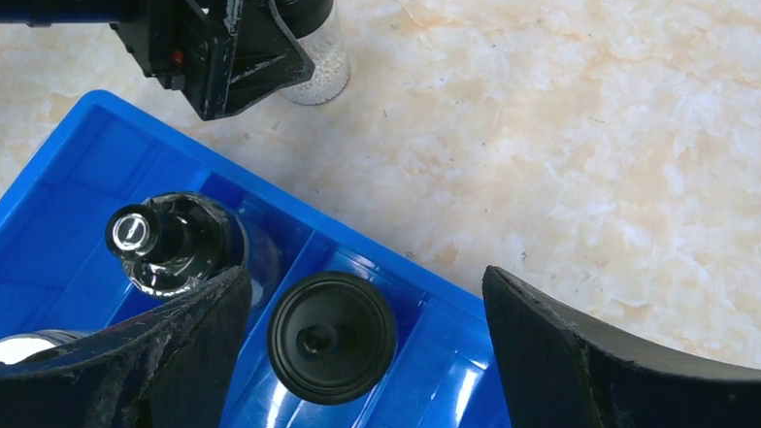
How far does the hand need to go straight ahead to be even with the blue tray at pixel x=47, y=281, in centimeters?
roughly 7.9 cm

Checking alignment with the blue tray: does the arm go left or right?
left

